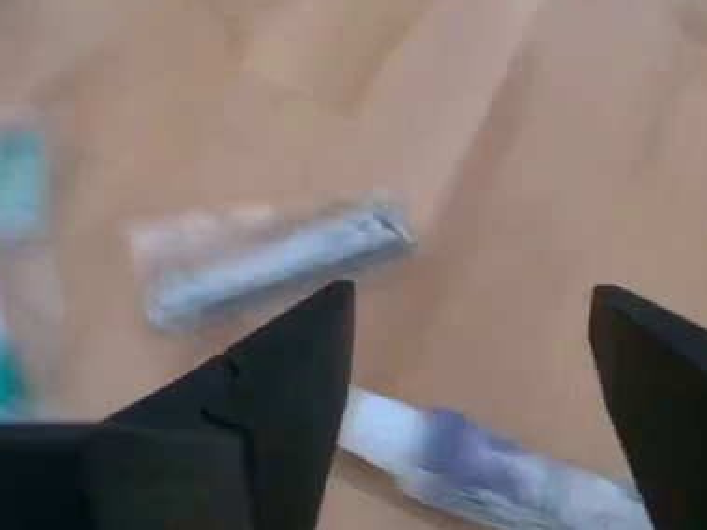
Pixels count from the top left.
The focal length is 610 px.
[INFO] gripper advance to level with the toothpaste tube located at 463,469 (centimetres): 2.0
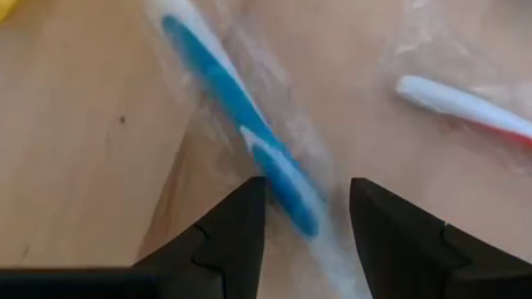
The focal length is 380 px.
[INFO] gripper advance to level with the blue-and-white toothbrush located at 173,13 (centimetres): 1.5
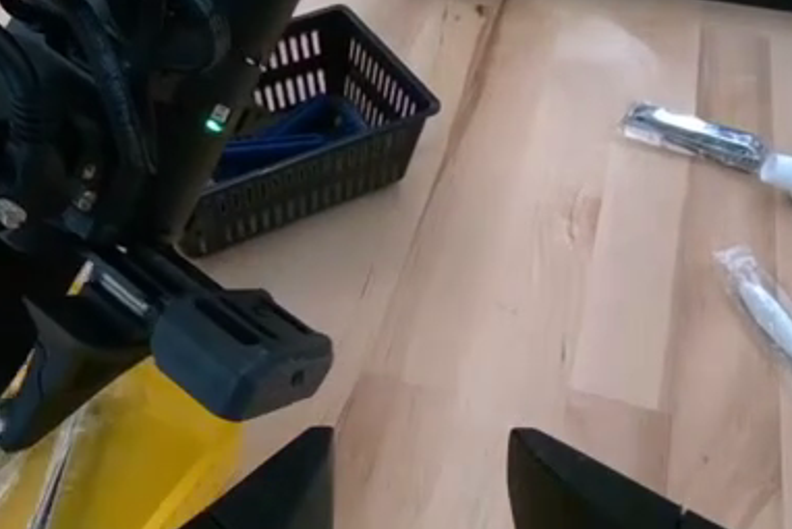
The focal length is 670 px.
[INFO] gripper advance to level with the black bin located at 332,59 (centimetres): 33.6
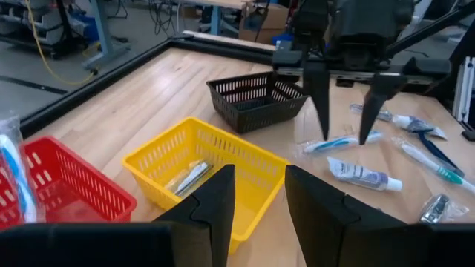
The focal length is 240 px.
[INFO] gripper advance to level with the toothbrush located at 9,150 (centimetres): 10.6
